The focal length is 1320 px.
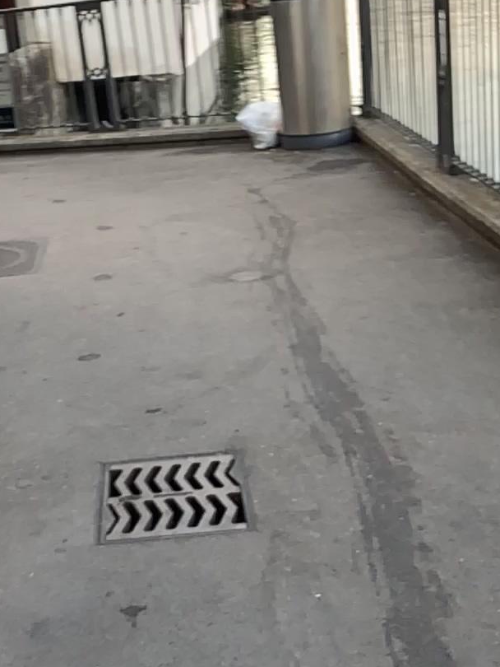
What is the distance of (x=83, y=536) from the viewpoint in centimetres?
328

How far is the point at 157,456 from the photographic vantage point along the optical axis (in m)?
3.78

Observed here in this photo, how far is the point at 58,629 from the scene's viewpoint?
2816mm

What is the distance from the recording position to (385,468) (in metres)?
3.56

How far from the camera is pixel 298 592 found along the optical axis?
292 cm

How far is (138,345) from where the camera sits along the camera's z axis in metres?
4.83
